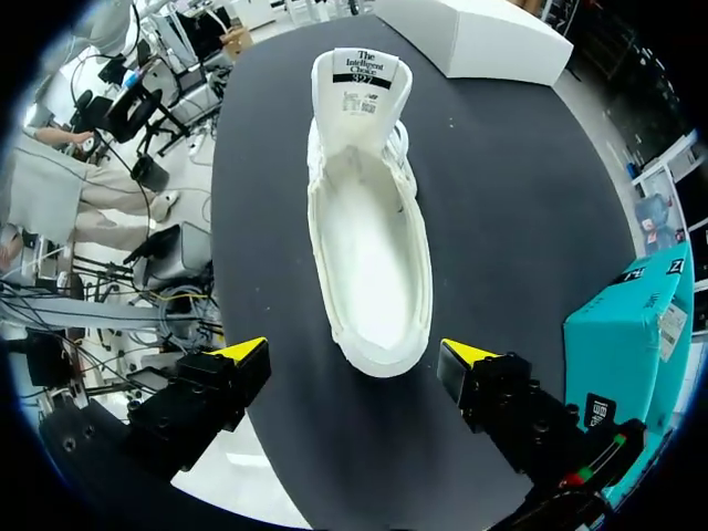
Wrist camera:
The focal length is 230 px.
Q: How far does the surface at 225,211 lie from the point of view of this shot? (Unit: metres)
A: 0.274 meters
Q: So how far away from us is the surface at 433,298 in this picture? (Unit: metres)
A: 0.227 meters
Q: For the surface at 352,386 and the surface at 267,222, which is farther from the camera?
A: The surface at 267,222
Q: How far is the surface at 306,363 away from the surface at 528,373? (Unit: metres)
A: 0.213 meters
Q: In terms of distance to the camera, which is greater: the surface at 528,373 or the surface at 417,160?
A: The surface at 417,160
Q: the depth at the surface at 306,363? (Unit: metres)
A: 0.228 meters
Q: In the actual world, the surface at 433,298 is how far from the surface at 225,211? (Unit: metres)
A: 0.277 meters
